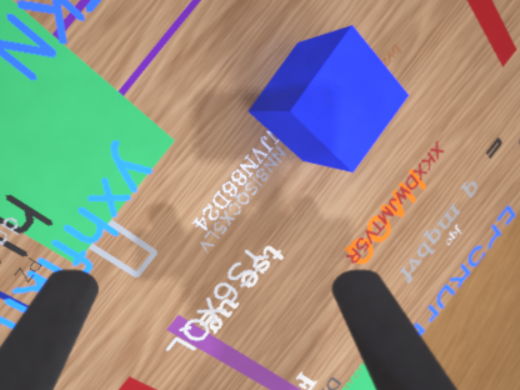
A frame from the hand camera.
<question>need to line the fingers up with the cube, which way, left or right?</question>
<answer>Right</answer>
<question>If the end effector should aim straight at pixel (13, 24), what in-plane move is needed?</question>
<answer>8.9 cm to the left and 6.5 cm up</answer>
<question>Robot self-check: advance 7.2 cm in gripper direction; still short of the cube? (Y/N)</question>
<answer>Y</answer>
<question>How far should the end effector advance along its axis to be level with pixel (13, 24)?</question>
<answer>~10.2 cm</answer>
